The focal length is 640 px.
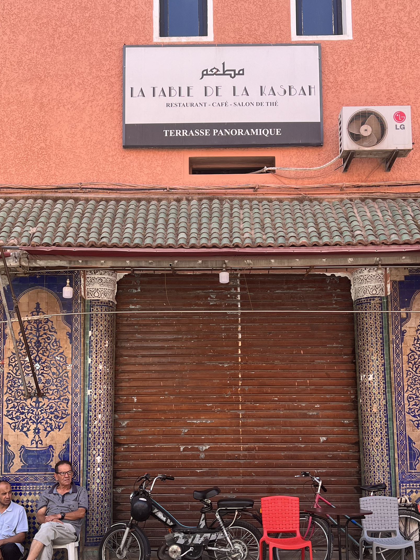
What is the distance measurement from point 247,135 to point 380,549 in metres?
5.75

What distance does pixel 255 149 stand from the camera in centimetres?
929

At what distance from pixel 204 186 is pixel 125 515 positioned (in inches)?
182

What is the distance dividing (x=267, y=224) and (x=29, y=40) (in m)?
4.58

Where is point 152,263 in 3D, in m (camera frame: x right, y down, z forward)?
(-0.71, -0.20, 7.93)

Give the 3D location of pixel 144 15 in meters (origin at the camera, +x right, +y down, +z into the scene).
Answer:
(-0.95, -3.79, 9.63)

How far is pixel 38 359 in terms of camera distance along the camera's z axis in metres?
8.25

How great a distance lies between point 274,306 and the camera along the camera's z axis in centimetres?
873

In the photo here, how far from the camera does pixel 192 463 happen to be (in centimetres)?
825

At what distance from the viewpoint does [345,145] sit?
885 centimetres

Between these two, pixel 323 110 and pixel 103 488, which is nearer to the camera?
pixel 103 488

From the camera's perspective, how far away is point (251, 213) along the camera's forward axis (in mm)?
8429

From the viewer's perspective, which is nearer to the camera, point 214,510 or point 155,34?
point 214,510

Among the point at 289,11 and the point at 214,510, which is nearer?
the point at 214,510

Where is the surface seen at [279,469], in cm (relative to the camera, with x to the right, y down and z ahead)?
(92, 249, 824)

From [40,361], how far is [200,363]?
2095 mm

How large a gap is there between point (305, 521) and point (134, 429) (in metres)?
2.50

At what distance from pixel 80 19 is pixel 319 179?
4.16m

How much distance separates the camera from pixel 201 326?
866 centimetres

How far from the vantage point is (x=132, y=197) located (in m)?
9.09

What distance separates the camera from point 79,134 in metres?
9.30
